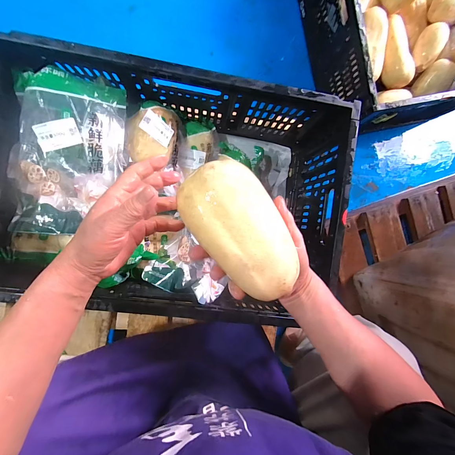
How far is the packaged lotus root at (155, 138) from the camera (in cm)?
47.5
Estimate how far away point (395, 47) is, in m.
0.636
